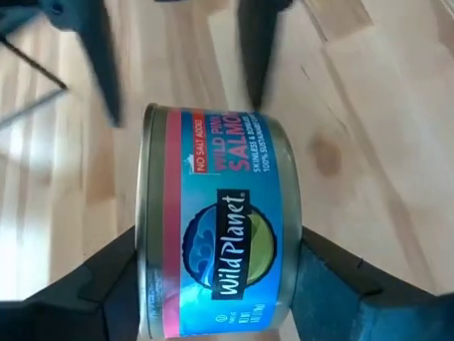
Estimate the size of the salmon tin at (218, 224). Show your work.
Actual span ≈ 6.6 cm
Opposite edges: (215, 333), (222, 112)
Apparent span = √((222 − 215)² + (333 − 112)²) = 221 px
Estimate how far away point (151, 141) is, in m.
0.090
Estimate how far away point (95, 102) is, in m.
0.395
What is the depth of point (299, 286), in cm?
8.6
